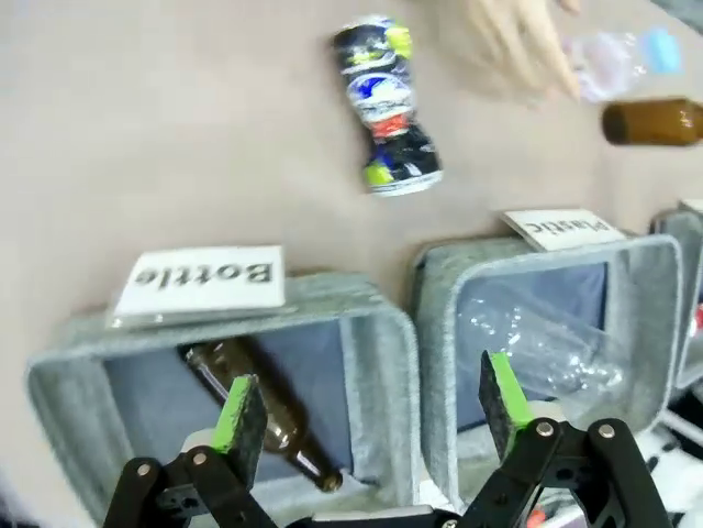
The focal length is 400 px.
Which of the surface at (371,271) and the dark can near (387,105) is at the front, depth-wise?
Answer:
the dark can near (387,105)
At what distance from the camera does the surface at (618,507) appear? A rough figure will do.
Answer:
about 7 centimeters
Is distance camera to the surface at (105,61) smaller than 51 centimeters? Answer yes or no.
Answer:
yes
Let me know the depth of the surface at (624,209). A rough figure will do.
Answer:
about 40 centimeters
The surface at (509,151) and the surface at (366,285): which of them is farther from the lens?
Answer:
the surface at (509,151)
